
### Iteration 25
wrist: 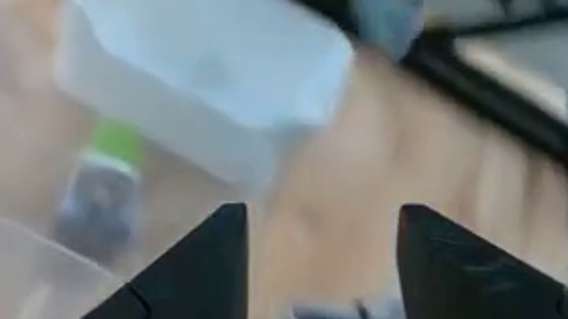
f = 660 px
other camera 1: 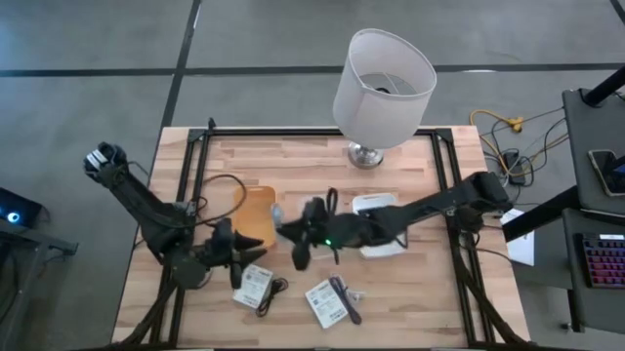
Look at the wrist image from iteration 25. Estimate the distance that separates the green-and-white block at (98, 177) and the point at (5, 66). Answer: 15.6 centimeters
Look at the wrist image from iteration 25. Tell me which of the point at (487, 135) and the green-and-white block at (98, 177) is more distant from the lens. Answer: the point at (487, 135)

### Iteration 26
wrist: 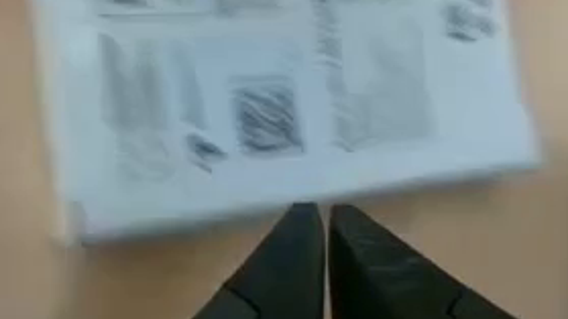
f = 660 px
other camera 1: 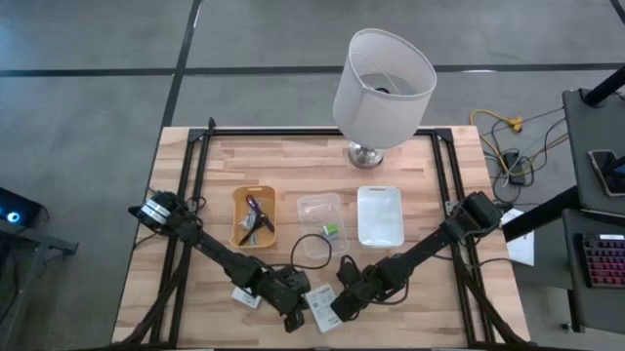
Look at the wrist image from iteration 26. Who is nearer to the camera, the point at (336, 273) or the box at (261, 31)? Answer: the point at (336, 273)
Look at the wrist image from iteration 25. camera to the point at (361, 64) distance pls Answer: 70.1 centimeters
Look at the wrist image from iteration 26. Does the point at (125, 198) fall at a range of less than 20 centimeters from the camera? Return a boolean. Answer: true
